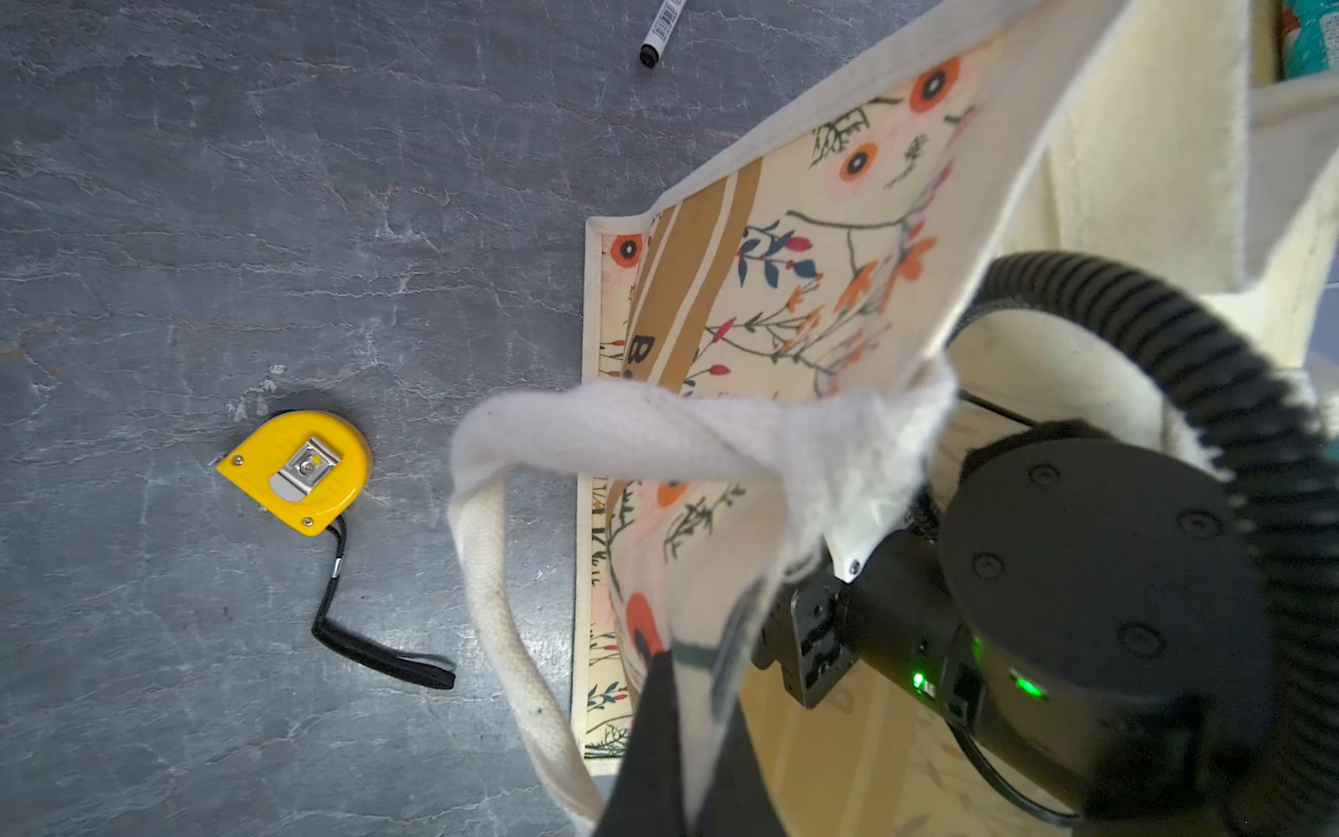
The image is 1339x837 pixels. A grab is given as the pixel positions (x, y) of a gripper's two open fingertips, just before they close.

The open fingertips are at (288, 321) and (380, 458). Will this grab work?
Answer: No

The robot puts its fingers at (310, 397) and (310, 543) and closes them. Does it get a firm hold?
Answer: Yes

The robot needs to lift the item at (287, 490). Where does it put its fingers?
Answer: [[259, 515], [372, 412]]

